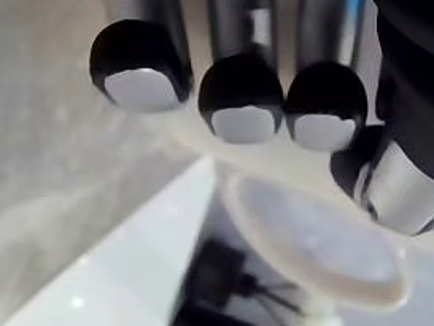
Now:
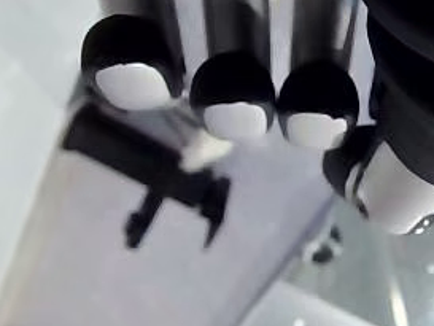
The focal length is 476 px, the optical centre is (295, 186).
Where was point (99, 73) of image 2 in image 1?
on the gripper
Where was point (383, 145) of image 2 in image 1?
on the gripper
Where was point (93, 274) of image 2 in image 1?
out of view
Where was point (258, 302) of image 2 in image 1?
out of view
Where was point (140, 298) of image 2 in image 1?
out of view
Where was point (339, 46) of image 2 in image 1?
on the gripper
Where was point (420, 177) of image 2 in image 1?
on the gripper
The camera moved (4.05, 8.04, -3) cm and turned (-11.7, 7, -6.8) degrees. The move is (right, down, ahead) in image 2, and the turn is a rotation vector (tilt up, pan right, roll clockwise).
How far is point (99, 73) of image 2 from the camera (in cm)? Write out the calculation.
In image 1: it moves with the camera, so can't triangulate
Estimated depth ≈ 10.6 cm
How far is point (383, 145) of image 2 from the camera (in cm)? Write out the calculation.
In image 1: it moves with the camera, so can't triangulate
Estimated depth ≈ 9.7 cm
